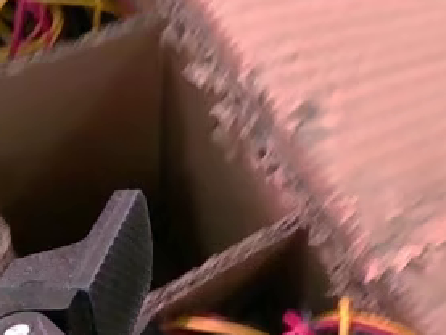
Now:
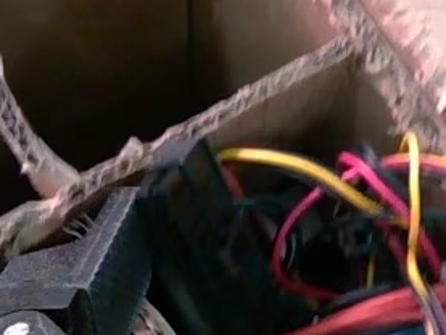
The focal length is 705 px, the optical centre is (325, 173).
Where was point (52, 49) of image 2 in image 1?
[41, 198]
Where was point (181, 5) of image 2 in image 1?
[156, 158]
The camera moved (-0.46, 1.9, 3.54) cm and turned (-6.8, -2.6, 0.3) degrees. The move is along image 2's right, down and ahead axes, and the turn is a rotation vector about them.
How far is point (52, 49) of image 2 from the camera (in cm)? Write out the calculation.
In image 1: (41, 198)
Lens distortion: small
Corrected for the turn = (41, 198) rotated by (6.8, 2.6, -0.3) degrees = (77, 116)
Parallax in y = 116 - 49 = 67 px
Pixels from centre = 116 - 173 = -57 px
Depth = (focal length * move down - pixels from centre * move ahead) / parallax = (705 * 1.9 - (-57) * 3.54) / 67 = (1339.5 - (-201.78)) / 67 = 1541.28 / 67 = 23.0 cm
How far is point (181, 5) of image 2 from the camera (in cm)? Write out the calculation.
In image 1: (156, 158)
Lens distortion: small
Corrected for the turn = (156, 158) rotated by (6.8, 2.6, -0.3) degrees = (188, 75)
Parallax in y = 75 - 5 = 70 px
Pixels from centre = 75 - 173 = -98 px
Depth = (focal length * move down - pixels from centre * move ahead) / parallax = (705 * 1.9 - (-98) * 3.54) / 70 = (1339.5 - (-346.92)) / 70 = 1686.42 / 70 = 24.1 cm
